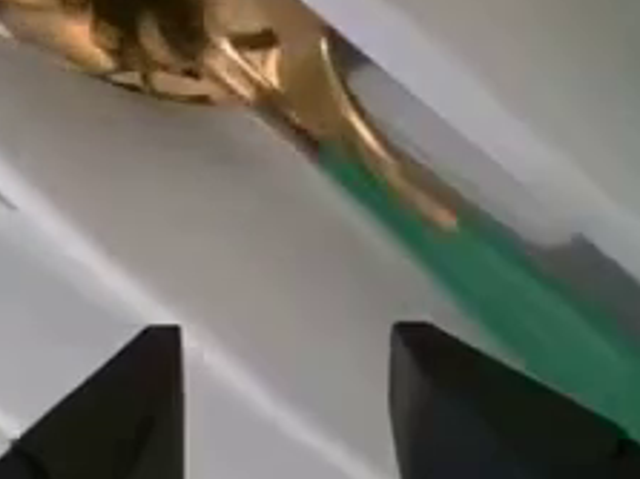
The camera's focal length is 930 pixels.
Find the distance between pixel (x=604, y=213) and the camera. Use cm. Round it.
Approximately 10 cm.

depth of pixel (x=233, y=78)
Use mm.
Approximately 122 mm.

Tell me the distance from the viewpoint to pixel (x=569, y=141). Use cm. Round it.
Approximately 10 cm.

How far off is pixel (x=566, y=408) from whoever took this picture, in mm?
Approximately 87 mm.

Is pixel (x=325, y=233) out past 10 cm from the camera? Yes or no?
Yes.

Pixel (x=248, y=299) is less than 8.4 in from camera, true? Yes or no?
Yes.

